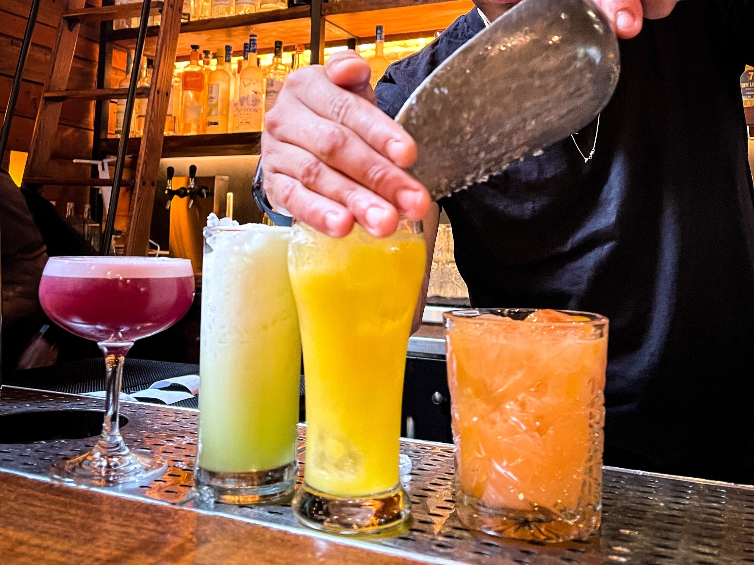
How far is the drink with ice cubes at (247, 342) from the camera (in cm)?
62.0
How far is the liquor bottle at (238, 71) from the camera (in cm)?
291.6
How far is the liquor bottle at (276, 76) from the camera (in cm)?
283.6
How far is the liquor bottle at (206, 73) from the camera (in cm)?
305.5
